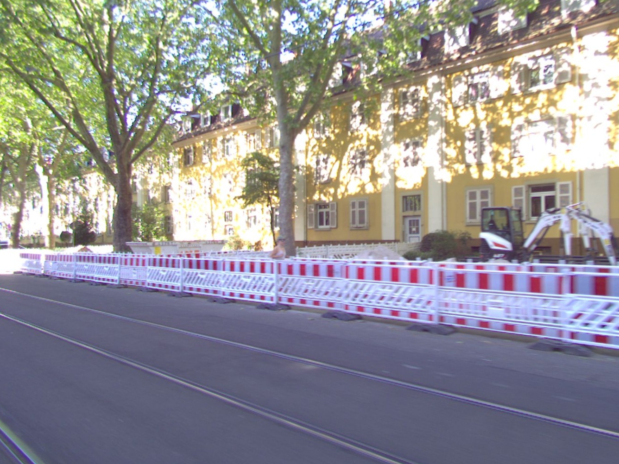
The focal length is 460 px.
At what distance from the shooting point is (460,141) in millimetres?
23092

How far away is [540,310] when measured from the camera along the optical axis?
7716 millimetres

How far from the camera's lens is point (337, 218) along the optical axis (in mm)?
29107

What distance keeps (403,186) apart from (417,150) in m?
2.07

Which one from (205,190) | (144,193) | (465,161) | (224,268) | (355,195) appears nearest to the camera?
(224,268)

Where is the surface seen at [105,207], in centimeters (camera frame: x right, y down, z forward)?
(-2372, -278, 5599)

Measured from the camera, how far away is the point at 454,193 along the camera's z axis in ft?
76.4

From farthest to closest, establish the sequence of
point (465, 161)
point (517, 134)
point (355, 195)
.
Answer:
point (355, 195)
point (465, 161)
point (517, 134)

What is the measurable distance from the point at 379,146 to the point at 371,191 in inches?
102

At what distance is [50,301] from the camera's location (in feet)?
42.1

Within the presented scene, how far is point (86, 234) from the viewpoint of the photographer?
5364cm

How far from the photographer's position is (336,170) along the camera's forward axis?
29180 mm

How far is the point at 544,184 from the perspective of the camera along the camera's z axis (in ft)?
66.4

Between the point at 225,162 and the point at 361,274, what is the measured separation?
3082 centimetres

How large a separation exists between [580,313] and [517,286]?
1.52 meters

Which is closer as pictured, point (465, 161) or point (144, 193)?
point (465, 161)

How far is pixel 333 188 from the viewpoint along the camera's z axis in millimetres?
29303

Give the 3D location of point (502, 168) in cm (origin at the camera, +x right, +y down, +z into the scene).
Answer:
(922, -293, 2146)

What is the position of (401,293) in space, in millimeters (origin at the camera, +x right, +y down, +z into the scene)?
(1973, 1277, 9674)

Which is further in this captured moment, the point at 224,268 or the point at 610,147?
the point at 610,147

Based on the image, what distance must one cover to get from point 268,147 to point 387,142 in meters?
10.7

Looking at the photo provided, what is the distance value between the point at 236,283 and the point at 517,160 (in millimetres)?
14564

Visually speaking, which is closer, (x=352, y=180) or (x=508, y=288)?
(x=508, y=288)
